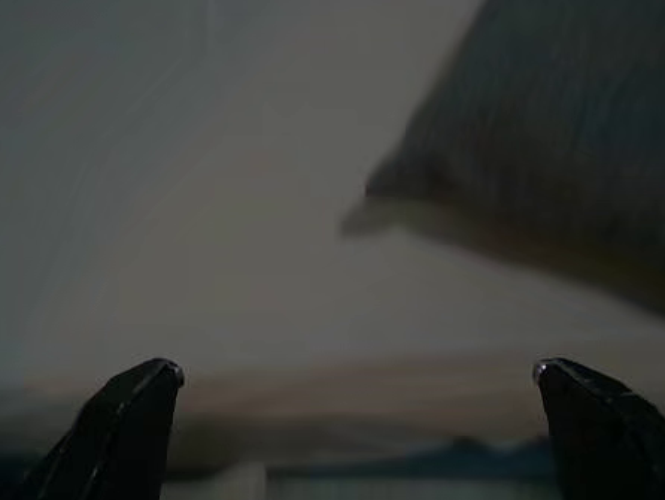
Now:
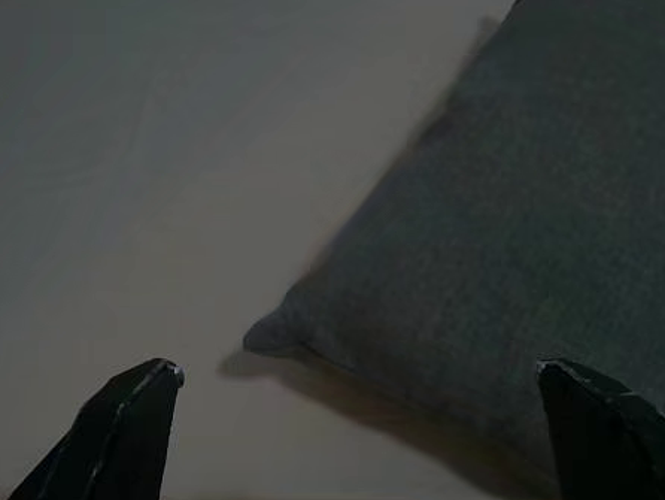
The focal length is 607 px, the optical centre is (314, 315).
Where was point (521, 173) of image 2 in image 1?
out of view
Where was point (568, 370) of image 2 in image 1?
on the gripper
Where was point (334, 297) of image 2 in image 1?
[468, 113]
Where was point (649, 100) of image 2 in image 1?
out of view
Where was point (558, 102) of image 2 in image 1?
out of view
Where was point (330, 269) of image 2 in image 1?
[458, 82]
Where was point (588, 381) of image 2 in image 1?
on the gripper
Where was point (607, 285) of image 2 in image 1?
out of view
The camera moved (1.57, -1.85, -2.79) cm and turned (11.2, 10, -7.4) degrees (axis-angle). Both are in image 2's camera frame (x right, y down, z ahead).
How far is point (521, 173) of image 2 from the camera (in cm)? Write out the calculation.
Match in image 1: out of view, so can't triangulate
Depth ≈ 31.0 cm
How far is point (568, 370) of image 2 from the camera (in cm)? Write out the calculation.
Match in image 1: it moves with the camera, so can't triangulate
Depth ≈ 10.3 cm
